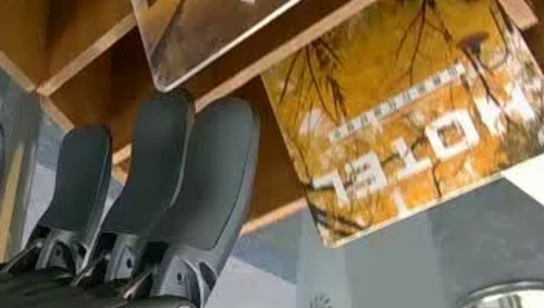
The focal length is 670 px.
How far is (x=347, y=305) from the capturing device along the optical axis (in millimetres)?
1103

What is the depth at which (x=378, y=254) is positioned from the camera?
1175 millimetres

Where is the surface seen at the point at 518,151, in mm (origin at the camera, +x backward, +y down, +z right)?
(-143, 0, 47)

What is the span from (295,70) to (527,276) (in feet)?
7.23

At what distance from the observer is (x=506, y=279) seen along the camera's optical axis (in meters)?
2.21

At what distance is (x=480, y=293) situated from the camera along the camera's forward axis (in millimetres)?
2279

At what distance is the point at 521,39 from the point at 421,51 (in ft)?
0.06

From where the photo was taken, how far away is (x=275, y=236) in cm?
182.1

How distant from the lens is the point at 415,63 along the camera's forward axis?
0.15 m

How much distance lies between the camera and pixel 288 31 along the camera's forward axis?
0.15 metres

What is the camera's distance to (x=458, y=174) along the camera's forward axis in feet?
0.48

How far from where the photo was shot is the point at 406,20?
15.7 centimetres

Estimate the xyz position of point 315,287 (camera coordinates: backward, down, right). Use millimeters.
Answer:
(-1195, 232, 69)

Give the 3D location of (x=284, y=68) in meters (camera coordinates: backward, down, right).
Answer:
(-0.168, -0.021, 0.002)
